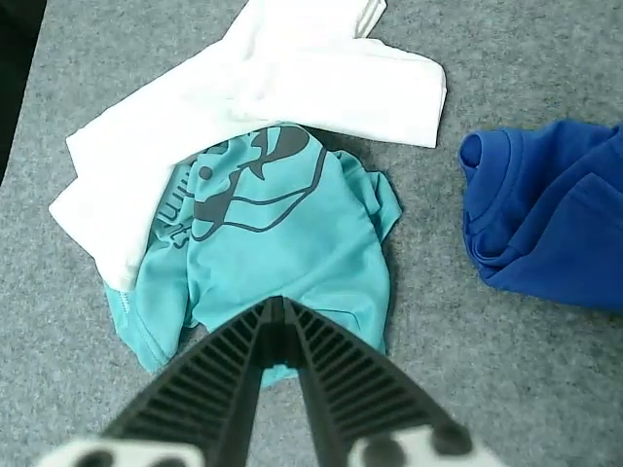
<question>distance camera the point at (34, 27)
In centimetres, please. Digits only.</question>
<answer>45.8</answer>
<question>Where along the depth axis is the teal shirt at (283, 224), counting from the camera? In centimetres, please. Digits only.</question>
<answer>29.0</answer>
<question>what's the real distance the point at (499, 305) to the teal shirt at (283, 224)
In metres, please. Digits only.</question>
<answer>0.150</answer>
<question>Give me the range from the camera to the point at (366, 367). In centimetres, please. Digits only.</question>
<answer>9.8</answer>
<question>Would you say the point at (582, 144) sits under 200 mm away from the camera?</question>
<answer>No.</answer>
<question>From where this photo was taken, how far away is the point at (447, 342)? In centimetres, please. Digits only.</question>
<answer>29.0</answer>
